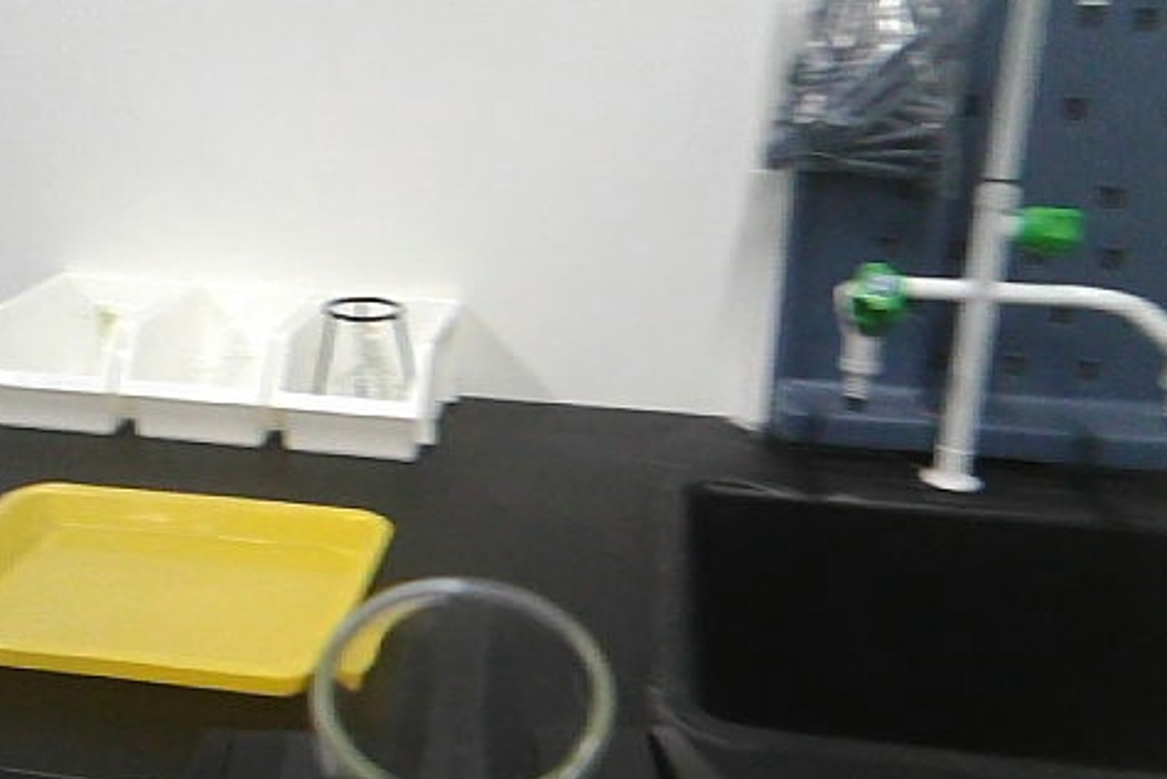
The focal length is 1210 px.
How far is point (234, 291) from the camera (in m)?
1.39
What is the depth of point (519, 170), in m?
1.28
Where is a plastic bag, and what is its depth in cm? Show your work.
Pixel: (873, 92)
Opposite edges: (808, 36), (963, 75)
Size in the image = √((963 − 808)² + (75 − 36)²) = 160 px
Real size ≈ 14.2 cm
Distance from the camera = focal length × real size / size in the image = 1210 × 14.2 / 160 = 107.4 cm
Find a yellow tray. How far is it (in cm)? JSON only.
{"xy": [214, 593], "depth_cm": 94.0}
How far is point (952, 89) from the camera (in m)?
1.11
